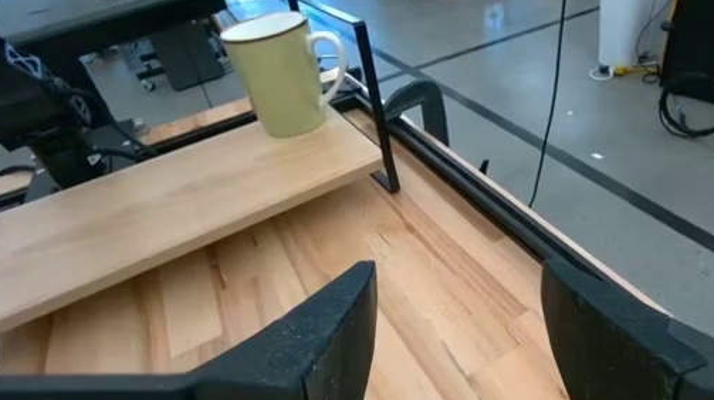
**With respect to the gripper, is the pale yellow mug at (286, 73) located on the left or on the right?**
Left

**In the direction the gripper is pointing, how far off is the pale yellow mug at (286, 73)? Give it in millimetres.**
404 mm

